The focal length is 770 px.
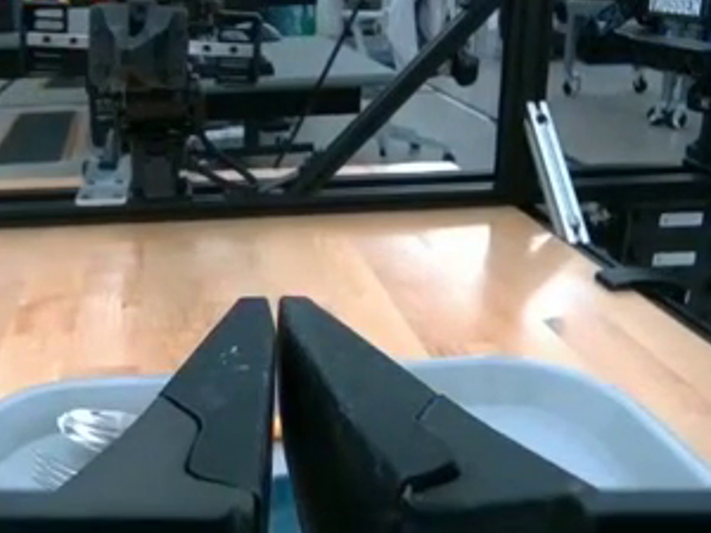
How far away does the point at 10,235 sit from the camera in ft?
2.26

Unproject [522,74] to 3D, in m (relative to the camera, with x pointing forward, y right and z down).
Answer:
(0.770, 0.156, -0.185)

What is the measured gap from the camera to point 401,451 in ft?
0.22

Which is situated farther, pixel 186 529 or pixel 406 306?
pixel 406 306

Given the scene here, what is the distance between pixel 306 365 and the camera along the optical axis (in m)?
0.09

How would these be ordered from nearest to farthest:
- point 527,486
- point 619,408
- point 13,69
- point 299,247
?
point 527,486 < point 619,408 < point 299,247 < point 13,69

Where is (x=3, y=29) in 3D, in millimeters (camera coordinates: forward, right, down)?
(1066, -528, -358)

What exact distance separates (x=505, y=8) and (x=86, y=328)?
0.50 meters

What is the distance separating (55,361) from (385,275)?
0.894 ft

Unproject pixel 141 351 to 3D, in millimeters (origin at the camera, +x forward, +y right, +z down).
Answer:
(500, -143, 57)

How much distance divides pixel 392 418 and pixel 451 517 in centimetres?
1.8

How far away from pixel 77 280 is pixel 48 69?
6.75 inches

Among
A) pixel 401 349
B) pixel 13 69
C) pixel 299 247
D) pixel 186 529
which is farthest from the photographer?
pixel 13 69

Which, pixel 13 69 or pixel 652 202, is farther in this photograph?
pixel 13 69

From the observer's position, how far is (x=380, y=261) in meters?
0.67

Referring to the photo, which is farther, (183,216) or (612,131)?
(612,131)

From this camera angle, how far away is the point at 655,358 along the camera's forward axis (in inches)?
20.94

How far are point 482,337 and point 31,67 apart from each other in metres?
0.38

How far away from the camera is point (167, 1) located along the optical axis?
56.1cm

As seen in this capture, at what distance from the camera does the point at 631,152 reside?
13.357ft

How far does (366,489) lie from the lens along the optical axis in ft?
0.23

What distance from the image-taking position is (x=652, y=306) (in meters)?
0.61
